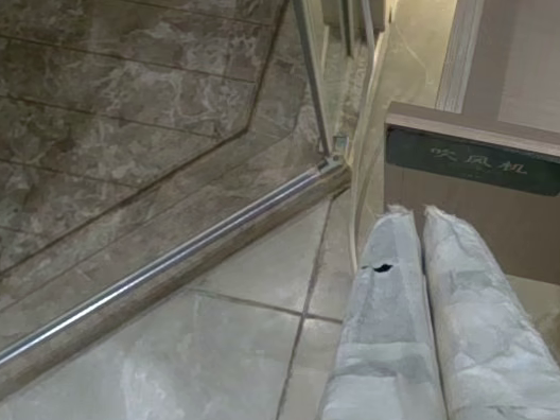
pixel [162, 343] distance from lens ... 81.4 centimetres
distance from camera to pixel [460, 165] ... 37.9 centimetres
farther object (pixel [106, 105] | pixel [528, 24]) ... pixel [106, 105]
depth to pixel [149, 128] ... 88.8 centimetres
closer: pixel [404, 52] or pixel [325, 119] ... pixel [325, 119]
